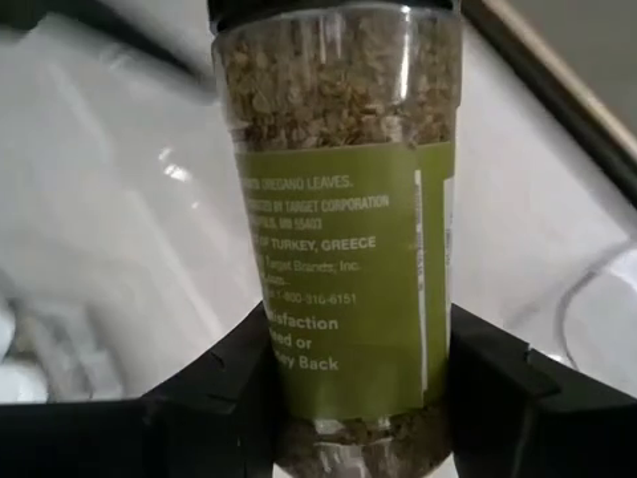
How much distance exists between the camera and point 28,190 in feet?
1.30

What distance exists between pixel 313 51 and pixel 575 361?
359mm

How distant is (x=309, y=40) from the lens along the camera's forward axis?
0.06m

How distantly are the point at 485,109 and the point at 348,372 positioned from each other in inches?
14.70

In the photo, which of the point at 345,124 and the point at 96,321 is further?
the point at 96,321

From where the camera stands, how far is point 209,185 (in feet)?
1.27

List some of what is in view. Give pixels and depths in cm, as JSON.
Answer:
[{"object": "green label", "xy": [339, 199], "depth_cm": 6.5}]

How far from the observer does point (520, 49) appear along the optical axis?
385 mm

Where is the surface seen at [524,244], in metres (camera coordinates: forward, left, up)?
(0.357, -0.171, -0.005)

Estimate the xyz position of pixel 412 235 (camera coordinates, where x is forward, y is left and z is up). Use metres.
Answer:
(0.068, -0.015, 0.001)

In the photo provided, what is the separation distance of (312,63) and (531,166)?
36.4cm

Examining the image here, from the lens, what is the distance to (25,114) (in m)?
0.41

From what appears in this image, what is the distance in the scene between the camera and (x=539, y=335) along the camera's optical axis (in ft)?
1.11

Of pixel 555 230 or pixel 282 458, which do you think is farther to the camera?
pixel 555 230

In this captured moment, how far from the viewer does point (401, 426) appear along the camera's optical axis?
7.5 cm

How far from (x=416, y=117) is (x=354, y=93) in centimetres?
1.0

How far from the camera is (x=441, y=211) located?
0.07 m

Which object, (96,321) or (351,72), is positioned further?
(96,321)
